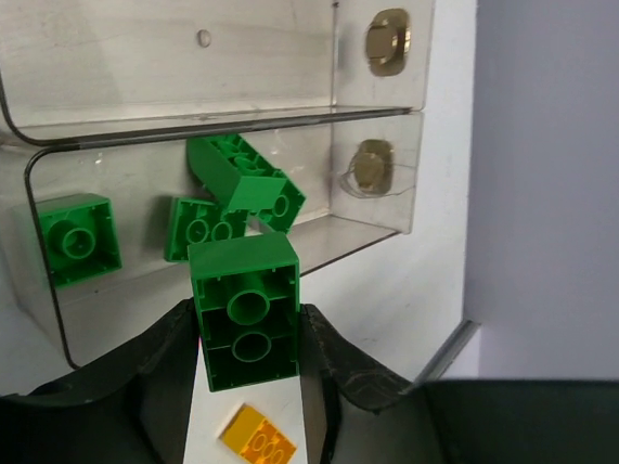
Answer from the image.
Question: If the image is split into two equal columns numbered 0 and 1 from the right, which holds the green lego at (x=78, y=228), column 1 or column 0?
A: column 0 B: column 1
Answer: B

Question: Which way should I push the green brick at (x=232, y=170) to get it closer to the green lego at (x=78, y=228): left or right, from the camera's view?
A: right B: left
Answer: B

